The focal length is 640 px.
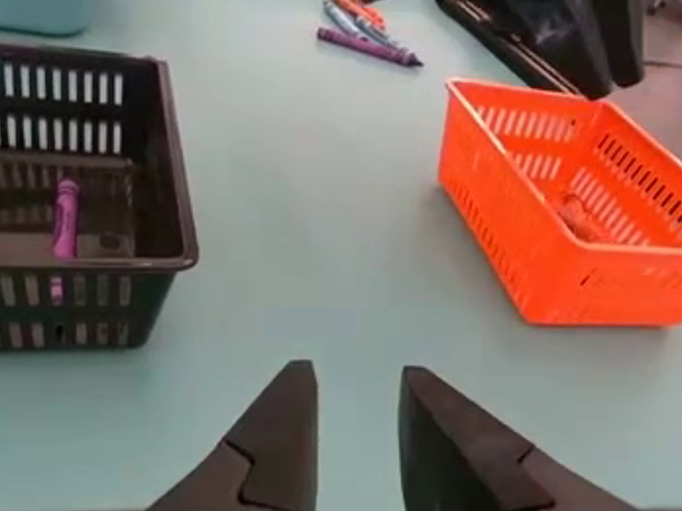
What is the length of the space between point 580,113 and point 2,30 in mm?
367

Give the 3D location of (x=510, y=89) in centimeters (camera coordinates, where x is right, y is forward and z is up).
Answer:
(9.4, 37.3, 9.3)

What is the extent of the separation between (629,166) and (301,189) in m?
0.184

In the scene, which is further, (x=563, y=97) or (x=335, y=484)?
(x=563, y=97)

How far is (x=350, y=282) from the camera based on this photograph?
0.293 metres

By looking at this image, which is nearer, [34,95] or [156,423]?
[156,423]

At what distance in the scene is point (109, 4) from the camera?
48.2 centimetres

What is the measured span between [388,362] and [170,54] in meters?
0.288

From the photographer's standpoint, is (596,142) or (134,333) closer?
(134,333)

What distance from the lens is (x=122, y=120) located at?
0.310 metres

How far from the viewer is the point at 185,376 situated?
22.7 cm

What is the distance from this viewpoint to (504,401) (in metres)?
0.257

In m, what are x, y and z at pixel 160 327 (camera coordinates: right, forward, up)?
(-0.069, 0.242, -0.028)

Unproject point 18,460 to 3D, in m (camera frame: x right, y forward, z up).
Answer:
(-0.097, 0.185, -0.062)

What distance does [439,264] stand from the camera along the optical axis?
0.321m

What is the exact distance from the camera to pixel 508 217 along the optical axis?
30.7cm

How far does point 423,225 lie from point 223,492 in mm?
290

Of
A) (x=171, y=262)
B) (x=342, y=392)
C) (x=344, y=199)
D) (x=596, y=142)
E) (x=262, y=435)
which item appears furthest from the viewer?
(x=596, y=142)

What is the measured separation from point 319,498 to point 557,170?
281 millimetres

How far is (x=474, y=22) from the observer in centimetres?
63.1

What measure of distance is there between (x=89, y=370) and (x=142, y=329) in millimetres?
25

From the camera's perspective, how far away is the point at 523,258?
296mm

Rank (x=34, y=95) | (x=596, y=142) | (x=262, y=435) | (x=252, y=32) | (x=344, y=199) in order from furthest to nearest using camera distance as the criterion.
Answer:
(x=252, y=32)
(x=596, y=142)
(x=344, y=199)
(x=34, y=95)
(x=262, y=435)
